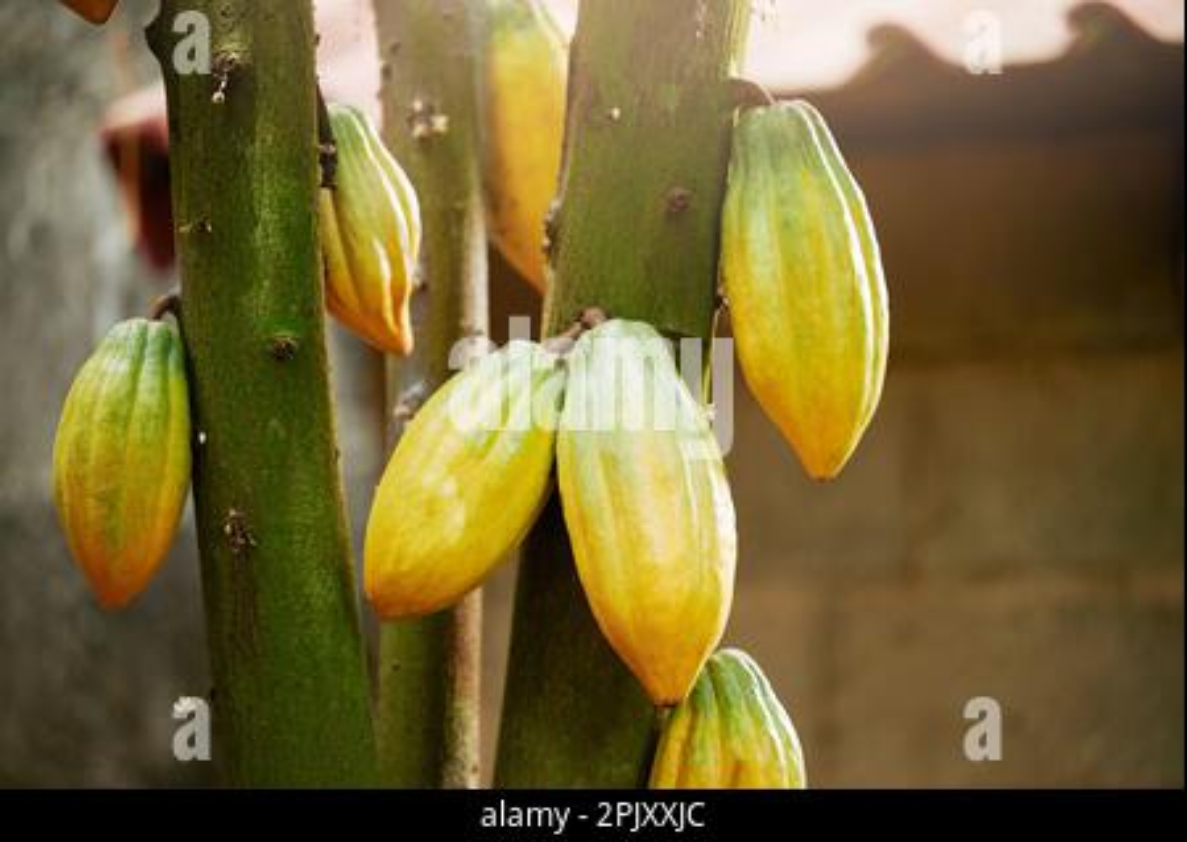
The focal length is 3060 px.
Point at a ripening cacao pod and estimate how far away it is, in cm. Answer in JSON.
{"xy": [644, 505], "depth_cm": 130.6}
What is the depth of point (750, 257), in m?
1.371
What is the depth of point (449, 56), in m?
1.697
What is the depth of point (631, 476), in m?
1.308
